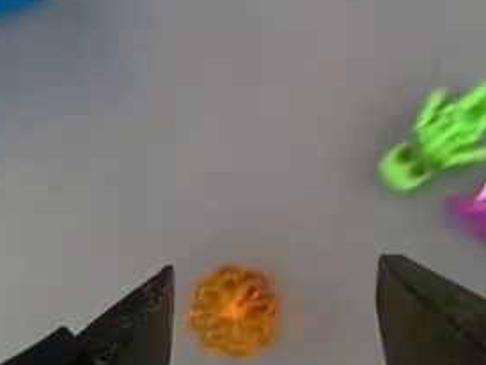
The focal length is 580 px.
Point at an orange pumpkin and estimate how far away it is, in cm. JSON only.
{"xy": [233, 310], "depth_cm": 14.3}
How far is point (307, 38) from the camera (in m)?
0.16
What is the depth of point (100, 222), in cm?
16.1
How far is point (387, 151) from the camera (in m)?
0.15
